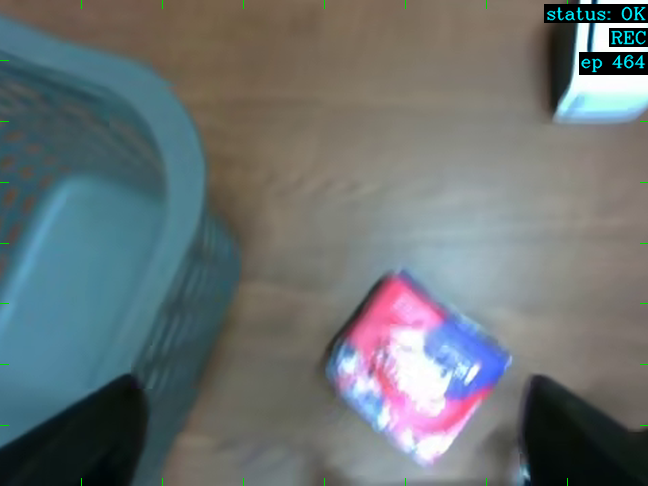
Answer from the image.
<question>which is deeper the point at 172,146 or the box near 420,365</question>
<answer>box near 420,365</answer>
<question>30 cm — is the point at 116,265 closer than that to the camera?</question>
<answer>nope</answer>
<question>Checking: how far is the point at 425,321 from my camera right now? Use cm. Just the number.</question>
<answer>39.5</answer>
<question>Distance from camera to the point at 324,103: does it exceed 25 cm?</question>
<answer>yep</answer>
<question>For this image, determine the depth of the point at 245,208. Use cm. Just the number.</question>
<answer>48.4</answer>
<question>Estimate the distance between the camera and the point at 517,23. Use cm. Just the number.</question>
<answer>49.0</answer>
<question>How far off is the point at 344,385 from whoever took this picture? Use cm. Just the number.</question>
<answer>40.2</answer>
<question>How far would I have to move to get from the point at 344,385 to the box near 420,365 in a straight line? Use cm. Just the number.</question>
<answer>7.1</answer>
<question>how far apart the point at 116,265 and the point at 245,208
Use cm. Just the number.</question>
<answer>14.6</answer>
